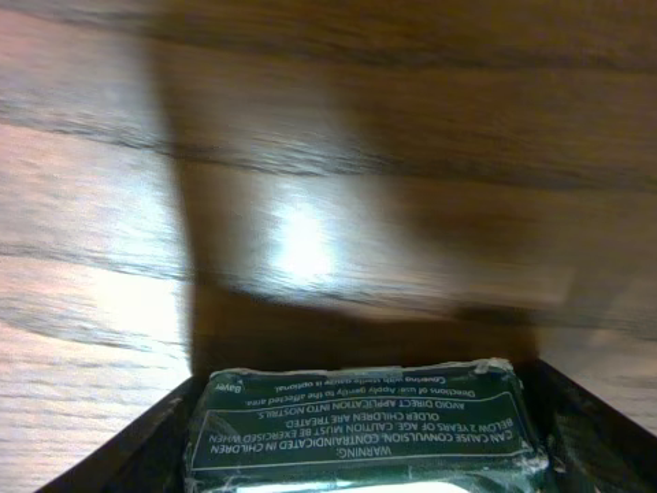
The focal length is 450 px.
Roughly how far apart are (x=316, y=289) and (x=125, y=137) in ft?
0.132

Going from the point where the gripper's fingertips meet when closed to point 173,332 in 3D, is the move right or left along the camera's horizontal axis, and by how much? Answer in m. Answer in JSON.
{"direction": "left", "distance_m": 0.037}

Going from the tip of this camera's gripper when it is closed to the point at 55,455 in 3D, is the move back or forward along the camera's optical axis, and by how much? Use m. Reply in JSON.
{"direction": "forward", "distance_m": 0.024}

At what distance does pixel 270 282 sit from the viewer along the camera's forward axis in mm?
83

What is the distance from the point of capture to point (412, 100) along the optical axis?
63 millimetres

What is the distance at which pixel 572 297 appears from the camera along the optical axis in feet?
0.271

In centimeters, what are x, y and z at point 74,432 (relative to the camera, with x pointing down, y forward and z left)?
(4.6, 11.2, 6.2)

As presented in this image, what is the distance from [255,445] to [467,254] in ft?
0.160

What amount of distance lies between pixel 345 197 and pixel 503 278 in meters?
0.034

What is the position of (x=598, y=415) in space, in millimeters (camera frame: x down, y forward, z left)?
(26, 66, -42)

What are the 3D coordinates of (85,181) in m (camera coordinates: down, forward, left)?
(-0.010, 0.072, 0.038)

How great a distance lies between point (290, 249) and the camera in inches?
3.09

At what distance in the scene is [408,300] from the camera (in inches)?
3.32

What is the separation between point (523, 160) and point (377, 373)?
4.8cm

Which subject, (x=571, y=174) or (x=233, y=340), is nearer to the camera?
(x=571, y=174)

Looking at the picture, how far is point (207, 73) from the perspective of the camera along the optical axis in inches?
2.42

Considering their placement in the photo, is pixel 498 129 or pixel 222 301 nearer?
pixel 498 129

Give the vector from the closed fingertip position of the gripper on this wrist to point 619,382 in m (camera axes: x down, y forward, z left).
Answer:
(-0.003, 0.002, -0.060)

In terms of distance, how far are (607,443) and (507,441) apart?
1.7cm

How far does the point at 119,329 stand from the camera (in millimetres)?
91

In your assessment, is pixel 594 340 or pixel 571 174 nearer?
pixel 571 174

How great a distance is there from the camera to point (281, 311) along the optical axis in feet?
0.285

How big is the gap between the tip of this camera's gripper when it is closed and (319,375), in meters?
0.013

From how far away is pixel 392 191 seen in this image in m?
0.071
